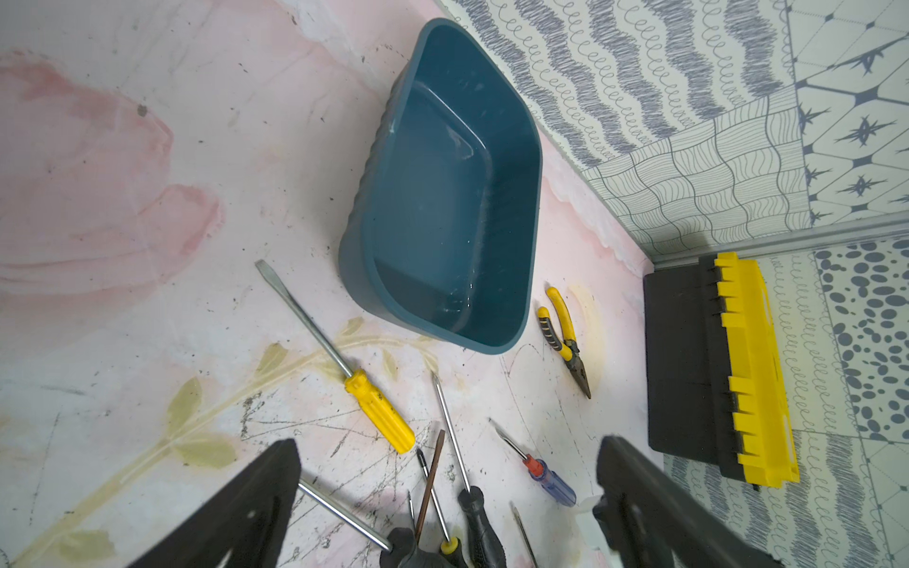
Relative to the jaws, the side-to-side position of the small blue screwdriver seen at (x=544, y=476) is 0.102m to the right.
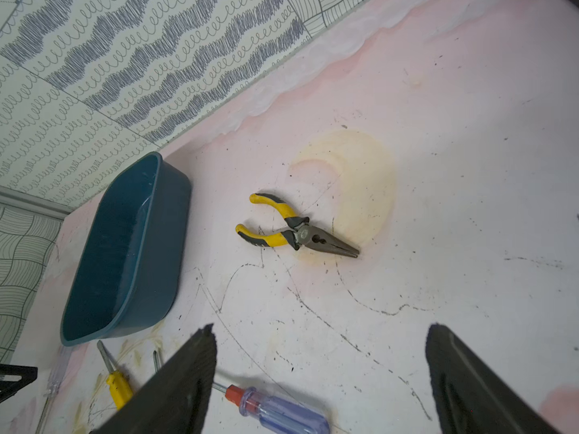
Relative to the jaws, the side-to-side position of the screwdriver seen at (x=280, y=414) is 0.031m to the left.
